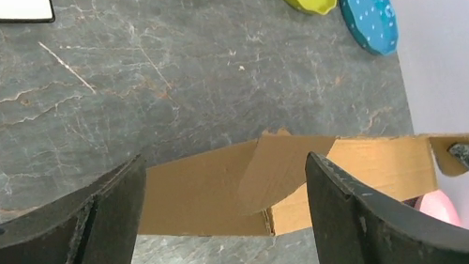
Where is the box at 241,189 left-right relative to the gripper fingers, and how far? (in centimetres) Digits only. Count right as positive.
0.9
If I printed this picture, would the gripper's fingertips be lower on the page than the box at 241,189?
no
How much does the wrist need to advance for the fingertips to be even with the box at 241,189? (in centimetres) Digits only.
2.3
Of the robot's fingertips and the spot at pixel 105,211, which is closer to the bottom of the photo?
the spot at pixel 105,211
